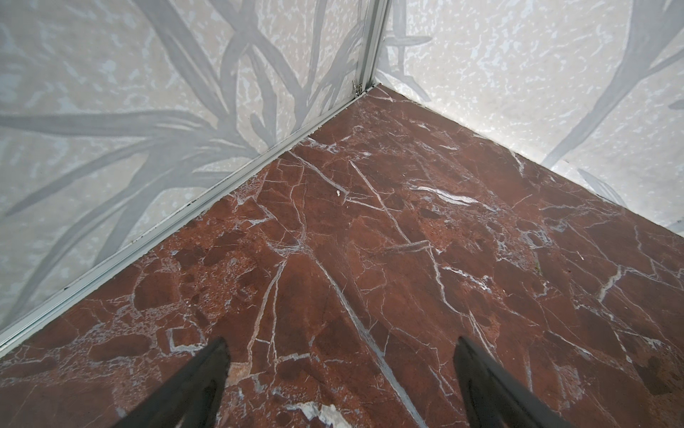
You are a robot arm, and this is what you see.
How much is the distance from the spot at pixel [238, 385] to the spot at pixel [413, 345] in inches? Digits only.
5.9
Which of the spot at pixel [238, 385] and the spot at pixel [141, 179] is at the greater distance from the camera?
spot at pixel [141, 179]
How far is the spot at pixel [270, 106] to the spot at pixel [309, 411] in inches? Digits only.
13.9
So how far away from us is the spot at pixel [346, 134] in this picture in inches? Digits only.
15.1
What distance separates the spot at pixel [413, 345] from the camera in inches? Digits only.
8.6
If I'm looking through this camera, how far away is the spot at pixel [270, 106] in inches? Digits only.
14.3
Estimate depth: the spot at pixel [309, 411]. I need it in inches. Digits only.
7.1
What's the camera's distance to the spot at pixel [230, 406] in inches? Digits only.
6.9
